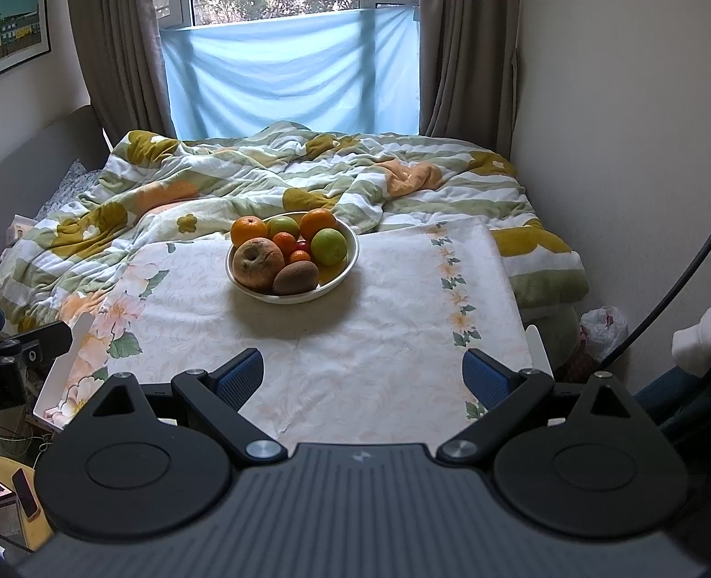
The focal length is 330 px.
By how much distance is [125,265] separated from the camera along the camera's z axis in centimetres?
78.9

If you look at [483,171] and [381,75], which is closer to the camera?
[483,171]

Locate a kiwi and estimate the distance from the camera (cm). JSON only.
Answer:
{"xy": [295, 278], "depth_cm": 41.7}

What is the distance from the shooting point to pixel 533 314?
632 millimetres

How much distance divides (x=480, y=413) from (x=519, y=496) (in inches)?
12.71

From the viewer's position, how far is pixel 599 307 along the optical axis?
786 mm

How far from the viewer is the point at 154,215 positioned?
2.937 ft

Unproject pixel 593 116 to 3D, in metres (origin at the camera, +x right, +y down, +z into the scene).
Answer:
(0.700, -0.495, 0.694)

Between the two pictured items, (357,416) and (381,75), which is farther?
(381,75)

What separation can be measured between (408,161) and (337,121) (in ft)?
1.91

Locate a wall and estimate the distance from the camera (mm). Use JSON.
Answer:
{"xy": [625, 154], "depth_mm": 600}

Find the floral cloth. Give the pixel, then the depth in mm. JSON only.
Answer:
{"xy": [392, 338], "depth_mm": 407}

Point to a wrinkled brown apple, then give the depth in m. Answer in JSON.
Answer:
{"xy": [258, 262], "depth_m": 0.414}

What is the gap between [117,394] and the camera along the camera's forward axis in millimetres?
72

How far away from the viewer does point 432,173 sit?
3.364 feet

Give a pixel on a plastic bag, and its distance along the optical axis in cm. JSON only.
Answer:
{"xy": [602, 329], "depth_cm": 69.0}

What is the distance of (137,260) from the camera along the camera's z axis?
52.7 centimetres

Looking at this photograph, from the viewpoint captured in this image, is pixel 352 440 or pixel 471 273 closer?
pixel 352 440

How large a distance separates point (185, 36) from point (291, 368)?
171.9 centimetres

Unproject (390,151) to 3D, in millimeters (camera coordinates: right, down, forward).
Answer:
(133, -525, 1197)

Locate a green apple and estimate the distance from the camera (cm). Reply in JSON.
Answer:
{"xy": [329, 246], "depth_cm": 46.7}

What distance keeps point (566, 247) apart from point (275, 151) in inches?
41.10

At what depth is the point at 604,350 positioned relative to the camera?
67.0cm
